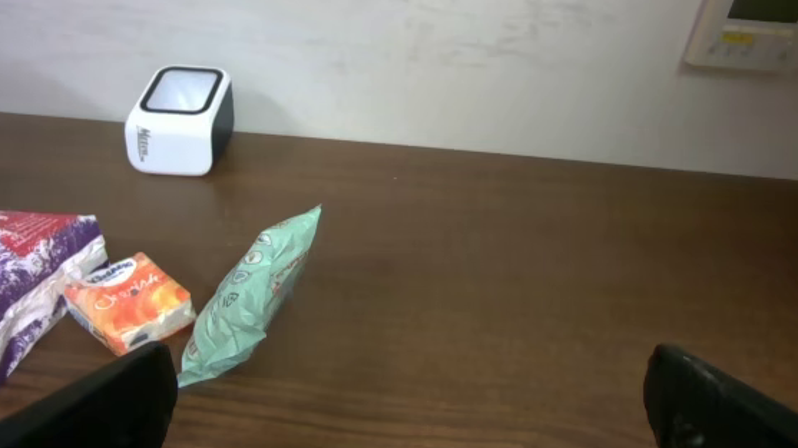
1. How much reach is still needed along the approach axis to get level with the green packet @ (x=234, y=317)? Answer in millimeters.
It's 140mm.
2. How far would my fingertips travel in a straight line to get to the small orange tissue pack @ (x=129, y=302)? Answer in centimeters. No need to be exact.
Close to 27cm.
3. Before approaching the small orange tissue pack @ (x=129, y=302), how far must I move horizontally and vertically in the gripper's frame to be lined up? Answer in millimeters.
You'd move 179mm left and 114mm down.
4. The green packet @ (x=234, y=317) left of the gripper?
yes
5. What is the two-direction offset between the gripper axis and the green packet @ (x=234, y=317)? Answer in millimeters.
Move 98mm left and 100mm down.
